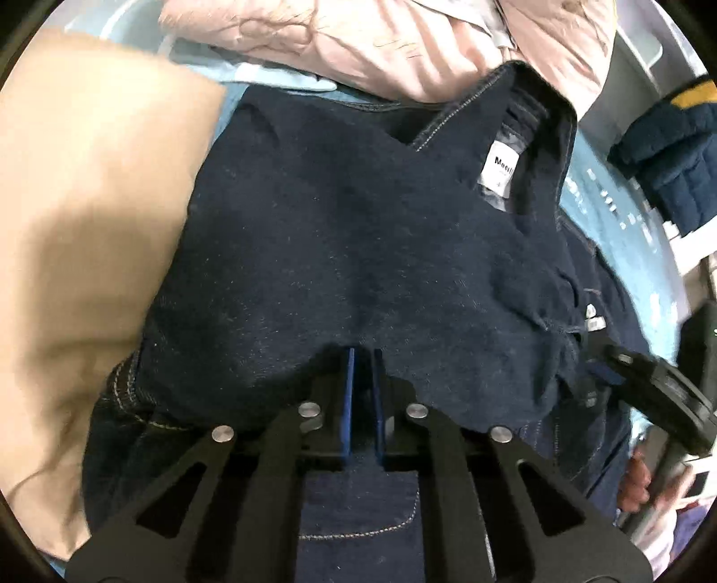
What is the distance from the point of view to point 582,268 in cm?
23.8

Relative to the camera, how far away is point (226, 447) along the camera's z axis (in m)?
0.058

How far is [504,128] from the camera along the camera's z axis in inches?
7.21

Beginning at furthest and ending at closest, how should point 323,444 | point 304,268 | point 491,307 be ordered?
point 491,307 > point 304,268 > point 323,444

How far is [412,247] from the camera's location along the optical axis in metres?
0.135

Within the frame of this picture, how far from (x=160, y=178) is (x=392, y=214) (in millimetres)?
109

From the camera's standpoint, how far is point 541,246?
18.6 cm

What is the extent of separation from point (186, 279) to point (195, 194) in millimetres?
40

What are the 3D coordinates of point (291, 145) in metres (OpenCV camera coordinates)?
(-0.037, -0.078, 0.130)

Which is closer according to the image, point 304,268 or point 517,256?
point 304,268

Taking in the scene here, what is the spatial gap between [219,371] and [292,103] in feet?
0.513

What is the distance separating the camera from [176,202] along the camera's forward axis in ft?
0.281

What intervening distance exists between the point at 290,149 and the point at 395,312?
0.099 m

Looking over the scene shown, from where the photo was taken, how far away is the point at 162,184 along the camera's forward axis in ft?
0.251

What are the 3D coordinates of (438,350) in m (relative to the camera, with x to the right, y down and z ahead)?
(0.038, 0.029, 0.126)

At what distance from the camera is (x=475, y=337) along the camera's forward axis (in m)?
0.134

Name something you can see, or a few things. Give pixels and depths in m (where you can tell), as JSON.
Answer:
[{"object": "tan garment", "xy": [90, 224]}, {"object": "pink quilted coat", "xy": [358, 40]}, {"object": "dark navy denim jacket", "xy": [358, 215], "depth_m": 0.130}, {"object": "white neck label", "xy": [500, 168], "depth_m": 0.202}]
